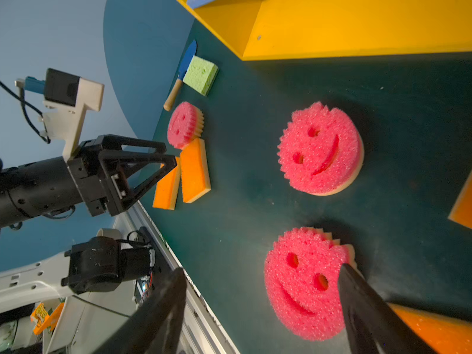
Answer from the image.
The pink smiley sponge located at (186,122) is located 0.413 meters from the end effector's fingertips.
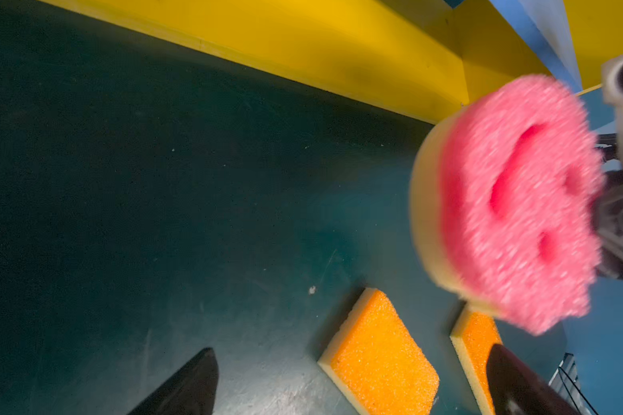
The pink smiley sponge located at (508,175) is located 0.084 meters from the end effector's fingertips.
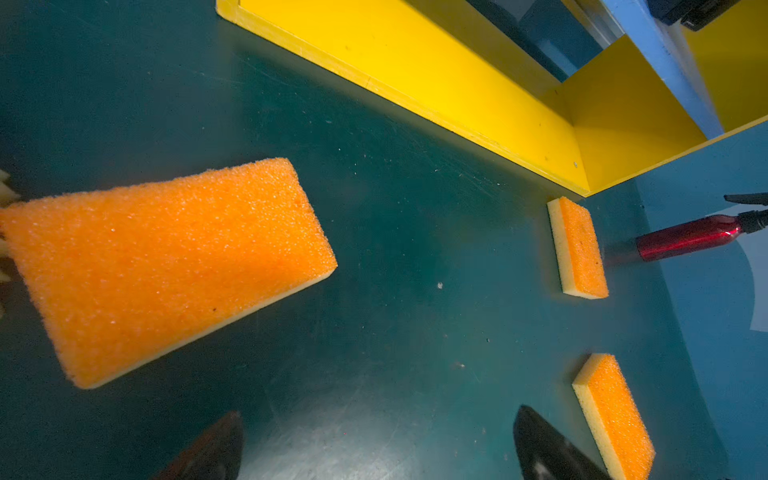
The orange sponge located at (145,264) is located 0.112 meters from the end effector's fingertips.
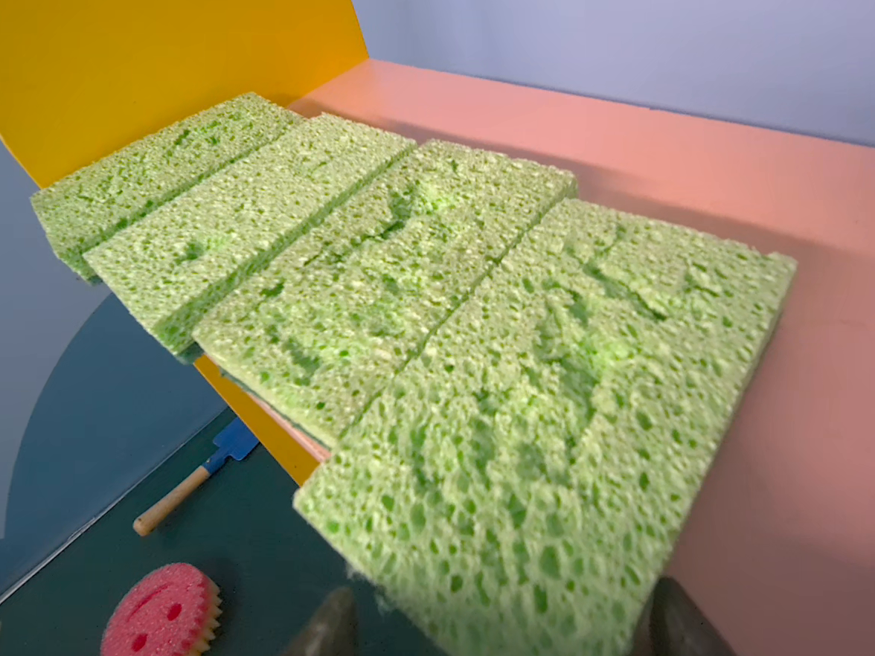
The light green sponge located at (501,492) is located 0.020 meters from the end effector's fingertips.
